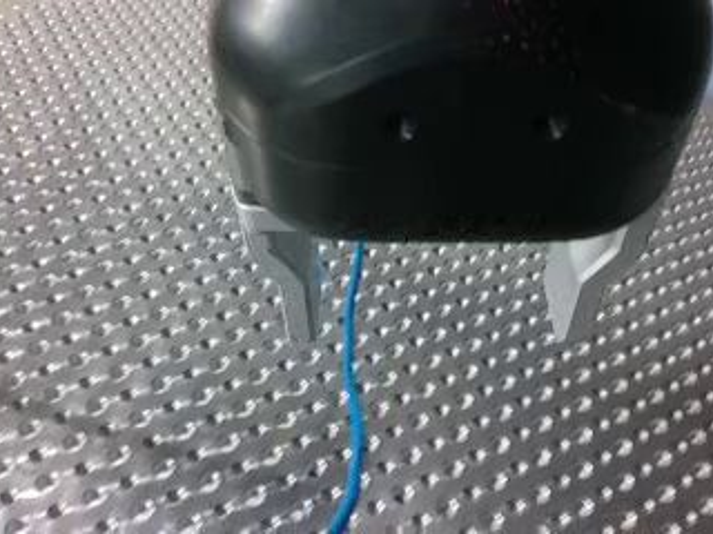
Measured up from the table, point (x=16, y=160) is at 0.0 cm.
